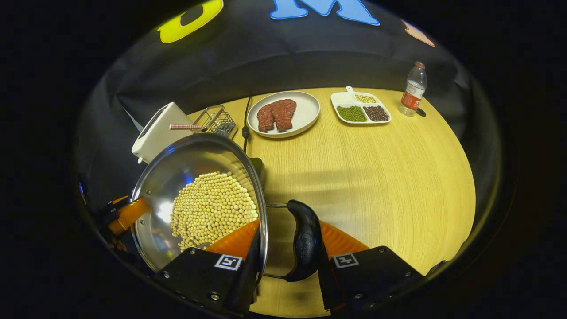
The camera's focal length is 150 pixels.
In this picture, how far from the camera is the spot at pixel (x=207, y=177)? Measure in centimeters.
About 20.9 cm from the camera.
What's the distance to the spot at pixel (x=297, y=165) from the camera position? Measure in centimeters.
Roughly 29.4 cm.
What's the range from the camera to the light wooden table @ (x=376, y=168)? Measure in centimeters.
That's 24.4 cm.
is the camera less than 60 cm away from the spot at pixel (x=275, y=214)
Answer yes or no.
yes
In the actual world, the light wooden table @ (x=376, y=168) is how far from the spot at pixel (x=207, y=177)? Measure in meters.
0.313 m or so.
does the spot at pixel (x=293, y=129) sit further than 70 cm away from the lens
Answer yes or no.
no
